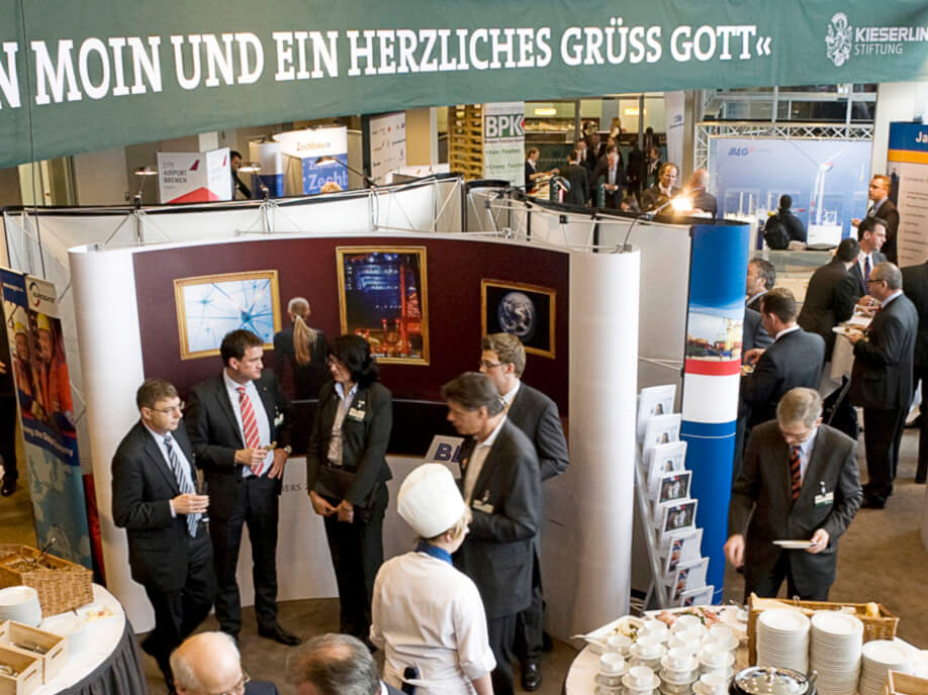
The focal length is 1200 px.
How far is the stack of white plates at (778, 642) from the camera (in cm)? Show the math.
Endpoints: (781, 604), (781, 668)
Physical size ≈ 22.0 cm
Apparent size = 668 − 604 = 64 px
Depth = focal length × physical size ÷ apparent size = 1200 × 22.0 ÷ 64 = 412.5 cm
